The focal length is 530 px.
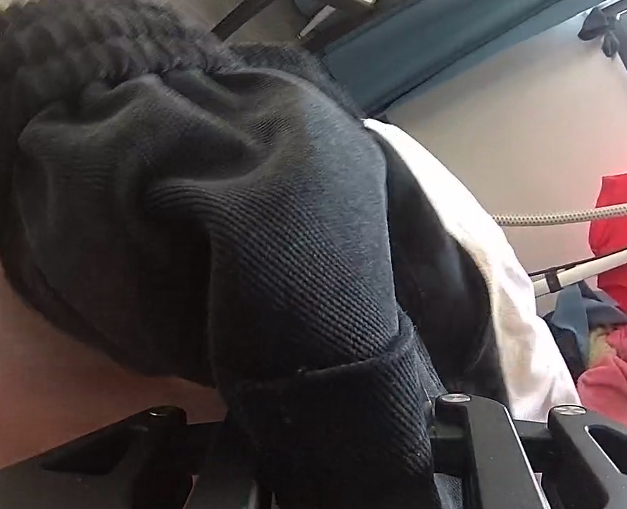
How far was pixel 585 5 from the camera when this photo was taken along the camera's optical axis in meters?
1.277

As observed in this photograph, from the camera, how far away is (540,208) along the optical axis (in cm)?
157.5

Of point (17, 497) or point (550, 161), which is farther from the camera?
point (550, 161)

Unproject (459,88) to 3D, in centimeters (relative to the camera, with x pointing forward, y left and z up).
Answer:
(164.9, -47.9, 55.8)

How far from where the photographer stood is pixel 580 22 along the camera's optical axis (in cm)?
139.4

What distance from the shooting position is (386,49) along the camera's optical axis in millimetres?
1602

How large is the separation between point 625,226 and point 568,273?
0.208m

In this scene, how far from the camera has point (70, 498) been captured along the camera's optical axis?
65 millimetres

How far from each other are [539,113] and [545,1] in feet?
1.218

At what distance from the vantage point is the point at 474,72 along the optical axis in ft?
5.301

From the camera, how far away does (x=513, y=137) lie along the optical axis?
159.5 cm

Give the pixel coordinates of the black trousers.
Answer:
(236, 237)

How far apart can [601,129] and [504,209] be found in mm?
418

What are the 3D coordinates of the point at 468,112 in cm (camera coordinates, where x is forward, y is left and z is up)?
(165.4, -50.9, 47.6)

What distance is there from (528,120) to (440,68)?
0.332 m

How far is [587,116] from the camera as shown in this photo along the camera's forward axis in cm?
145.6
